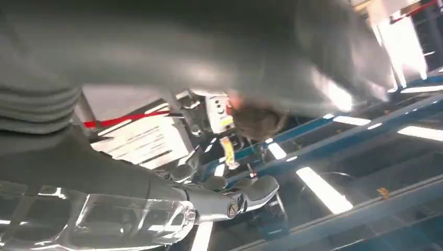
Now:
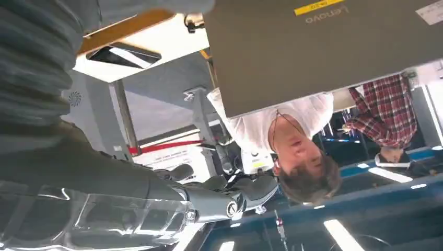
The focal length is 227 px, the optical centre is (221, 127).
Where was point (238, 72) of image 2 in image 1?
out of view
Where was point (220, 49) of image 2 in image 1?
out of view
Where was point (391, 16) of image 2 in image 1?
out of view
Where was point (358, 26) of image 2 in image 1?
out of view
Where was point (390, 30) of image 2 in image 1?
out of view
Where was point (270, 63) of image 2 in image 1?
out of view
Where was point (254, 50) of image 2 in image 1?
out of view
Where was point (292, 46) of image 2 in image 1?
out of view
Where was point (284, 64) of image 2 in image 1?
out of view
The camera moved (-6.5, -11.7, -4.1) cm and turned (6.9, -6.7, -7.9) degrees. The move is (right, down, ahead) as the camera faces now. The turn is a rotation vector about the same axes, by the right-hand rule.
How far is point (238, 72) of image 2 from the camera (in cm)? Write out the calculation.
Match in image 1: out of view, so can't triangulate
Depth by eye ≈ 32.2 cm
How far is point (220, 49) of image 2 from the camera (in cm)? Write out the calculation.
Match in image 1: out of view, so can't triangulate
Depth by eye ≈ 34.4 cm
